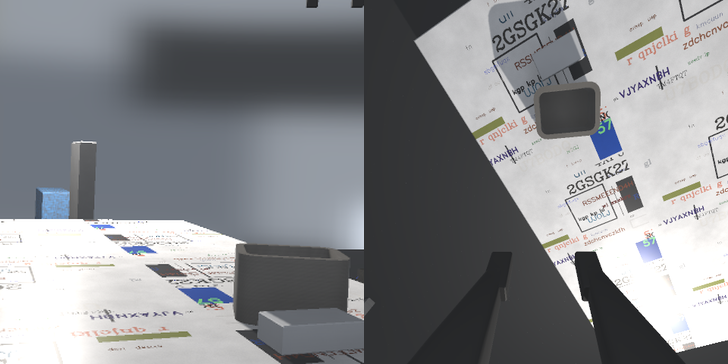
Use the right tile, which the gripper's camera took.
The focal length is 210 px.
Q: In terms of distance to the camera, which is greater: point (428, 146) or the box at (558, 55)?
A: point (428, 146)
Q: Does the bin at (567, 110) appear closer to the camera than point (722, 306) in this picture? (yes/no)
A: yes
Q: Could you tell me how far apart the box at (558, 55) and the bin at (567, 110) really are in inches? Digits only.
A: 3.1
